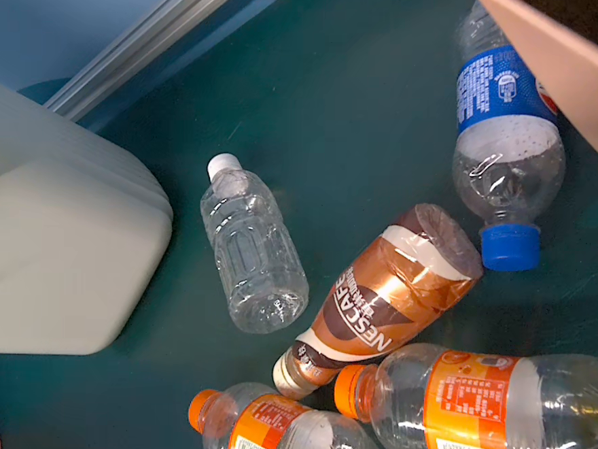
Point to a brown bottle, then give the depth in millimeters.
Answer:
(372,297), 260 millimeters

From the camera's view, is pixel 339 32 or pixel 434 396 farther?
pixel 339 32

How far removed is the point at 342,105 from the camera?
409mm

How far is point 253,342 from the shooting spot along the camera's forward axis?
400 millimetres

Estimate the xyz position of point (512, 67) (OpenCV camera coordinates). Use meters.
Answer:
(0.119, -0.081, 0.243)

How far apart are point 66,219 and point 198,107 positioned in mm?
217

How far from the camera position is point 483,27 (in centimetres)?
26.1

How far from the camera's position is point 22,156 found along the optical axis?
39.6cm

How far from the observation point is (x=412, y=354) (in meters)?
0.247

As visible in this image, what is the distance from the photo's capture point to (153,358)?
1.607ft

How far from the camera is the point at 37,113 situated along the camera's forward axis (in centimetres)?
48.1

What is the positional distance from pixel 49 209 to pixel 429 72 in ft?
1.090

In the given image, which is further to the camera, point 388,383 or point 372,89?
point 372,89

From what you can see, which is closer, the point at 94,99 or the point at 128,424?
the point at 128,424

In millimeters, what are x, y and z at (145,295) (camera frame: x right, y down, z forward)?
(-169, 75, 534)

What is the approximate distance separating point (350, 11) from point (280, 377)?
319 millimetres

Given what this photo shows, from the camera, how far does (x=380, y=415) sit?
24.4 cm

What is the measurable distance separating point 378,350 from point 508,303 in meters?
0.083
